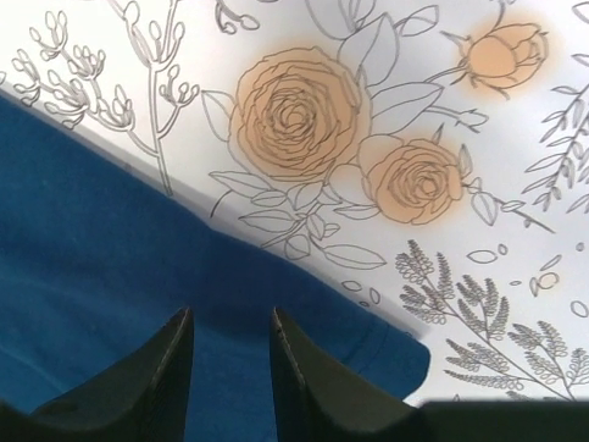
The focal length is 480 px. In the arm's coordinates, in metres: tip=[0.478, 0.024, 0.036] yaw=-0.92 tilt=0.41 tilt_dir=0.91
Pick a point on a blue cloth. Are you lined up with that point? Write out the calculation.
Blue cloth: at (10, 263)
Going straight down, the gripper lands at: (236, 287)
Gap right in the image ≈ -0.079 m
Gap up in the image ≈ 0.006 m
Image right, in the arm's axes = (cos(yaw), sin(yaw)) = (cos(-0.92), sin(-0.92)) = (0.606, -0.796)
Image up, in the arm's axes = (-sin(yaw), cos(yaw)) = (0.796, 0.606)
Move = gap right × image right + gap up × image up = -0.079 × (0.606, -0.796) + 0.006 × (0.796, 0.606) = (-0.043, 0.067) m
New position = tip + move = (0.478, 0.024) + (-0.043, 0.067) = (0.435, 0.091) m
Length of the move = √((-0.043)² + 0.067²) = 0.080 m
Lined up (within 0.02 m)? 0.080 ≥ 0.02, so no
